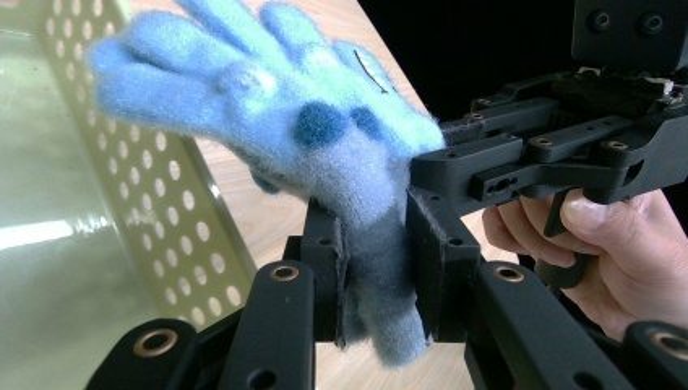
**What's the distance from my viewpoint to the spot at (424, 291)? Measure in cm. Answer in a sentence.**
The distance between the lens and the spot at (424, 291) is 8.2 cm.

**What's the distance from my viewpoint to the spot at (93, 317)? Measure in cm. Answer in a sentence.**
The distance between the lens and the spot at (93, 317) is 16.7 cm.

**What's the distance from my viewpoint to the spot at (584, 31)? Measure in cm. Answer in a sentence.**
The distance between the lens and the spot at (584, 31) is 16.0 cm.

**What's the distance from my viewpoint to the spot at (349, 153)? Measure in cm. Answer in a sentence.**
The distance between the lens and the spot at (349, 153) is 9.0 cm.

